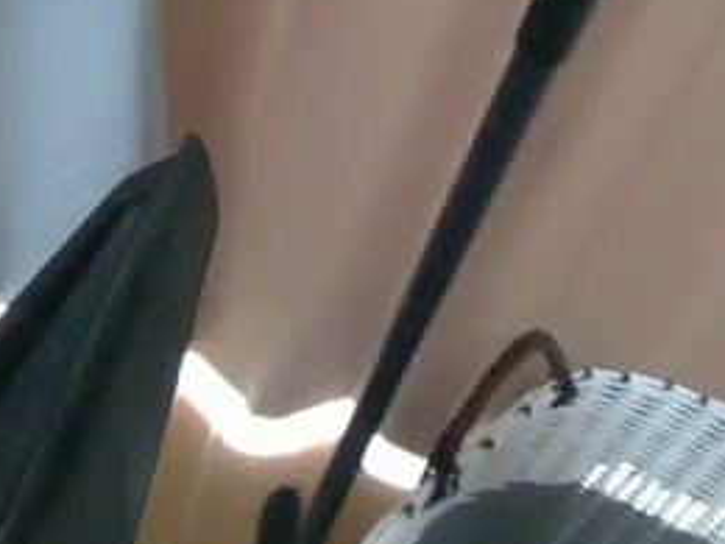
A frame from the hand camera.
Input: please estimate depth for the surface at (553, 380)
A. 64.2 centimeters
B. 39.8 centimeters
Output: A
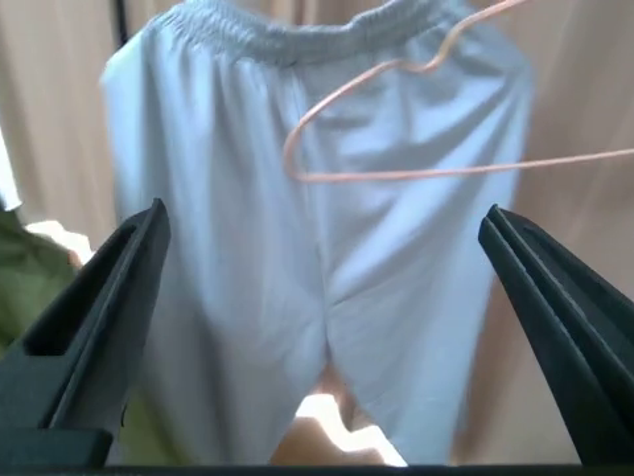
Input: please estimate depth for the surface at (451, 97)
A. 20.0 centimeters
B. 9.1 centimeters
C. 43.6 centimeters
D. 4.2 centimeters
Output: C
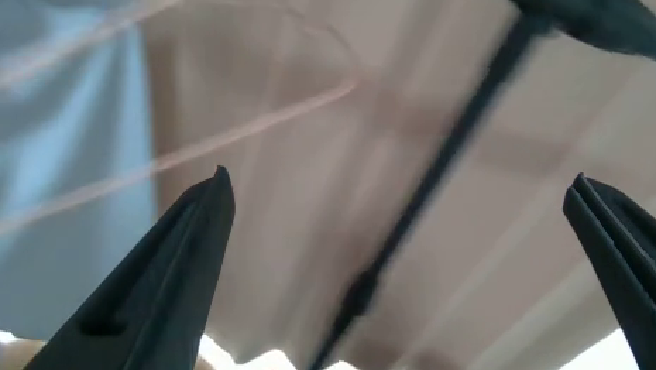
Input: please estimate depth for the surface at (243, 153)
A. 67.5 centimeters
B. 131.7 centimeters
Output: A
